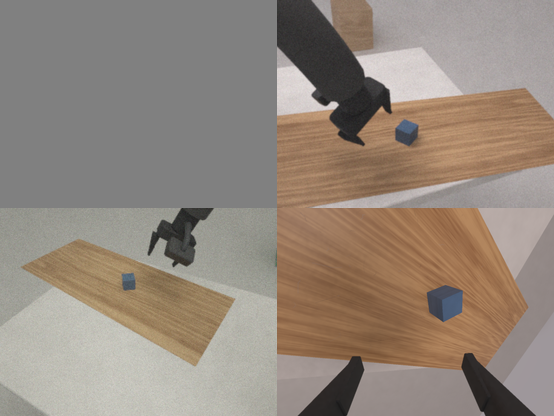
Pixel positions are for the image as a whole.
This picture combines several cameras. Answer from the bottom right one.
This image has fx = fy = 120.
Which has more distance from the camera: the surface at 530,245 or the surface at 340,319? the surface at 530,245
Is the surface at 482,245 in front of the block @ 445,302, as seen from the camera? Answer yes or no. no
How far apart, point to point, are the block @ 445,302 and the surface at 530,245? 27.3 centimetres
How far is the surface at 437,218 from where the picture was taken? 14.8 centimetres
